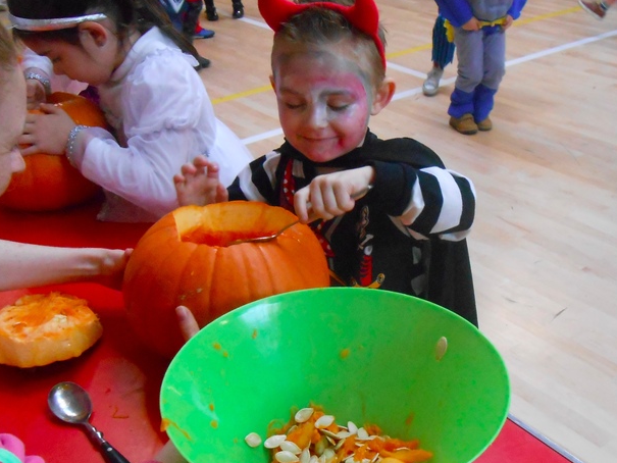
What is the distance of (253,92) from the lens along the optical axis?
3777 millimetres

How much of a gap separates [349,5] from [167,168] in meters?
0.48

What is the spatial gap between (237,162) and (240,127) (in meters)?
1.89

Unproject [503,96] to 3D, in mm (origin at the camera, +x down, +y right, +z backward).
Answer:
(-697, 1008, -3590)

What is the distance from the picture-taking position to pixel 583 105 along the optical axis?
3.42m

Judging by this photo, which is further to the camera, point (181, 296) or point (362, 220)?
point (362, 220)

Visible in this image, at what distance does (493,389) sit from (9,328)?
1.92ft

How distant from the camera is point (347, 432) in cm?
74

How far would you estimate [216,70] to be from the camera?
4110mm

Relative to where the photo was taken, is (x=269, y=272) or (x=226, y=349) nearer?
(x=226, y=349)

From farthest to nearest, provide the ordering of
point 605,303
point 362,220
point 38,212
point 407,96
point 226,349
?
point 407,96, point 605,303, point 38,212, point 362,220, point 226,349

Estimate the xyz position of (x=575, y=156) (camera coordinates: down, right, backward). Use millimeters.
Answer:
(-318, 1136, -2921)

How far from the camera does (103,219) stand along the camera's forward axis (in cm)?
131

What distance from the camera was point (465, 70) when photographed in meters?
3.09

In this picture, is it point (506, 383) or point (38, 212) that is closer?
point (506, 383)

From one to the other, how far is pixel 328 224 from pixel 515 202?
163 centimetres

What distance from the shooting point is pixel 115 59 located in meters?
1.34

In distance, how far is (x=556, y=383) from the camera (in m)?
1.70

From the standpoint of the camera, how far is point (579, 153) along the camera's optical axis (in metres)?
2.95

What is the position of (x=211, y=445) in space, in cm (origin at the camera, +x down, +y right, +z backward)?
(21, -9, -67)

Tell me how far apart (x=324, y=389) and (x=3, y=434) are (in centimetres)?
34

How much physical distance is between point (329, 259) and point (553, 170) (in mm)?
1938

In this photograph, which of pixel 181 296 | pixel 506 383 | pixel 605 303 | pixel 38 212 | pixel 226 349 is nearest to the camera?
pixel 506 383
